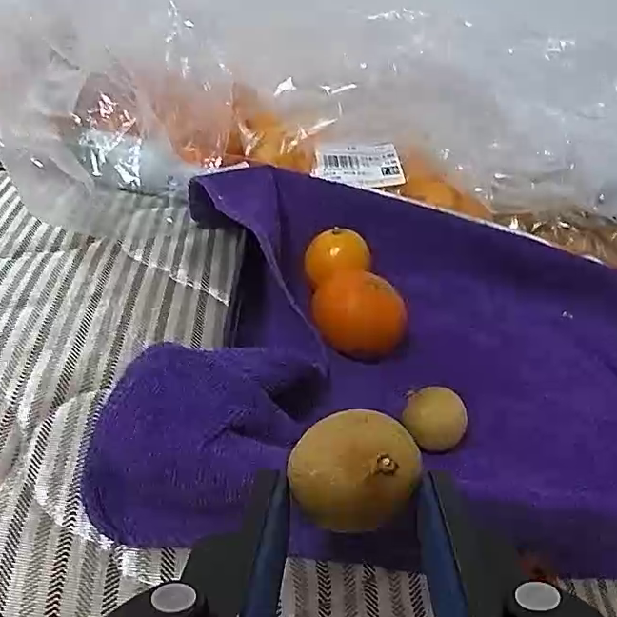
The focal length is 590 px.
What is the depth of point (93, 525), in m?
0.151
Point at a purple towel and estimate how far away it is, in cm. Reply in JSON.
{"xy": [581, 460], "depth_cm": 24.4}
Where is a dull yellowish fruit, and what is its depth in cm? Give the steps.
Location: (353, 468)
Edges: (308, 515), (399, 424)
Size in the image = √((399 - 308)² + (515 - 424)²) = 129 px
Physical size ≈ 2.7 cm
Depth = focal length · physical size / size in the image = 590 · 2.7 / 129 = 12.3 cm
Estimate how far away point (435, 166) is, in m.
0.396
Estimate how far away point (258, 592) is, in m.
0.083
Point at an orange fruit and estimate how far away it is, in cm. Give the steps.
Location: (359, 314)
Edges: (326, 280), (394, 348)
Size in the image = √((394 - 326)² + (348 - 280)²) = 96 px
Physical size ≈ 4.1 cm
Depth = focal length · physical size / size in the image = 590 · 4.1 / 96 = 25.2 cm
